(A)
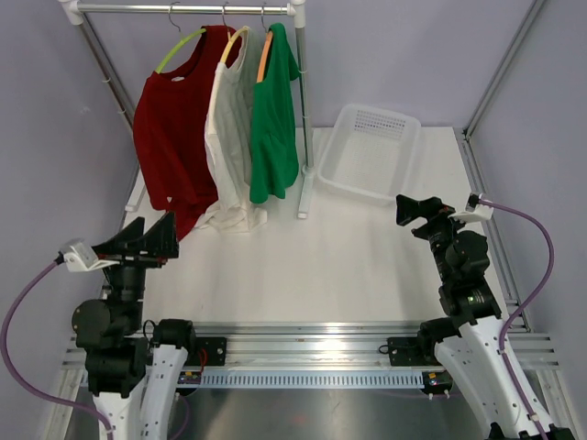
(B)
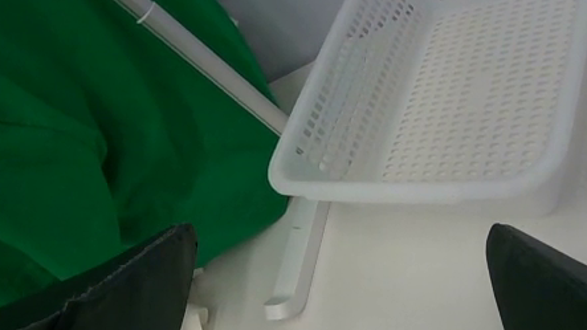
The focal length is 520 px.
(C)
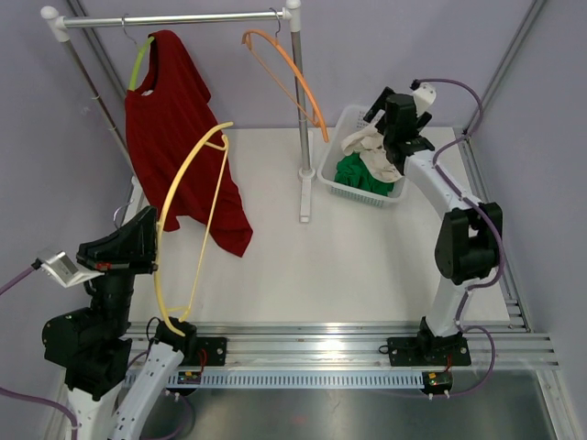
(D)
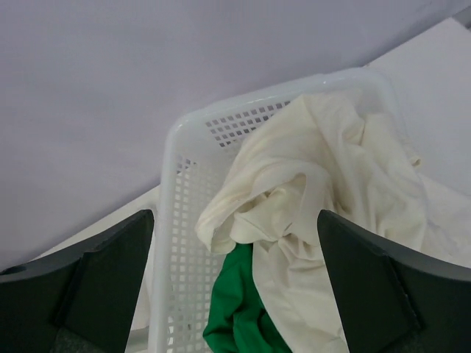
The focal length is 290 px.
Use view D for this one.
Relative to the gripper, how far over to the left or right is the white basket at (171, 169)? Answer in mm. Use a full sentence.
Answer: I need to move sideways to line up with the white basket at (171, 169), and the move is 81mm left.
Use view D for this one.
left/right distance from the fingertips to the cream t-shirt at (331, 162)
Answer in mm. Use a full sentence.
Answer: The lateral shift required before the jaws line up with the cream t-shirt at (331, 162) is 80mm right.
